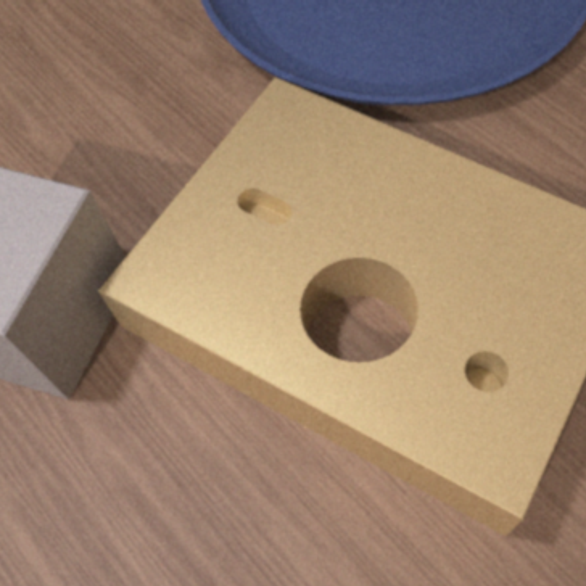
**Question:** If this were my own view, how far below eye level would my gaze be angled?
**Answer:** 61°.

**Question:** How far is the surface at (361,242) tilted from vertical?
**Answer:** 90°.

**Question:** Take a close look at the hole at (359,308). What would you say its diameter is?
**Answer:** 4.6 cm.

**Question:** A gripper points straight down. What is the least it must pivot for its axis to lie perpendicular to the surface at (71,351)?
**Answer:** 90°.

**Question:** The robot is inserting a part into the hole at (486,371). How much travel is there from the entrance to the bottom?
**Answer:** 1.7 cm.

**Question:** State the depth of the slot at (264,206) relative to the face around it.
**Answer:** 1.1 cm.

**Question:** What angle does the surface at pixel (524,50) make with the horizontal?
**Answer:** 20°.

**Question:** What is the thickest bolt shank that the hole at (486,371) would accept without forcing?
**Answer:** 1.6 cm.

